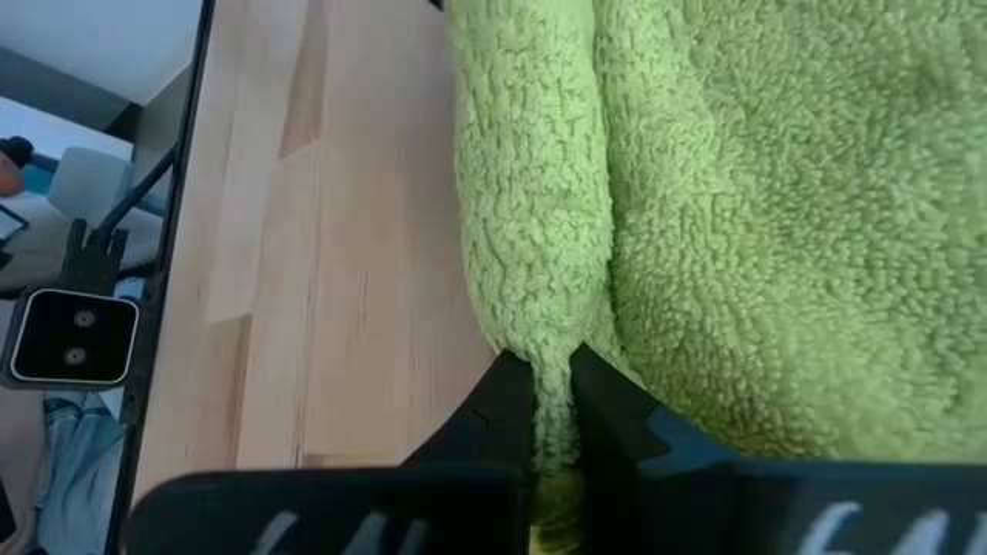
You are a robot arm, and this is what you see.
Need to align with the lime green microfiber towel at (x=720, y=148): what's my horizontal and vertical correction? Use cm.
Right: 4.0 cm / up: 4.4 cm.

how much further does the gripper need to advance to be level with the lime green microfiber towel at (x=720, y=148)
Use cm.
1.9 cm.

